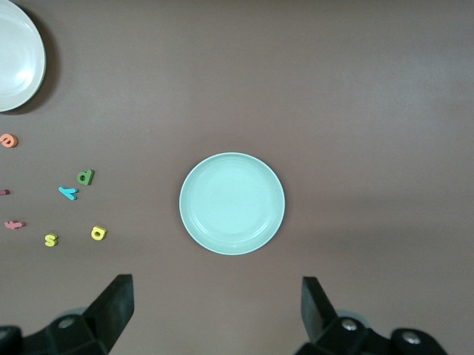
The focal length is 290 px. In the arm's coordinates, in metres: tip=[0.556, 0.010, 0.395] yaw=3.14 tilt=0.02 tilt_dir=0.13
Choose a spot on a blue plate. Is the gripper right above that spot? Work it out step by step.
Blue plate: at (232, 196)
Where the gripper would land: (234, 185)
Offset right in the picture ≈ -0.004 m
Offset up in the picture ≈ -0.021 m
Picture right, in the arm's axes = (cos(yaw), sin(yaw)) = (cos(3.14), sin(3.14)) = (-1.000, 0.002)
Picture up, in the arm's axes = (-sin(yaw), cos(yaw)) = (-0.002, -1.000)
Move = offset right × picture right + offset up × picture up = -0.004 × (-1.000, 0.002) + (-0.021) × (-0.002, -1.000) = (0.004, 0.021) m
Target = tip + move = (0.556, 0.010) + (0.004, 0.021) = (0.560, 0.031) m
Distance to move = √(0.004² + 0.021²) = 0.021 m
Lined up (within 0.02 m)? 0.021 ≥ 0.02, so no
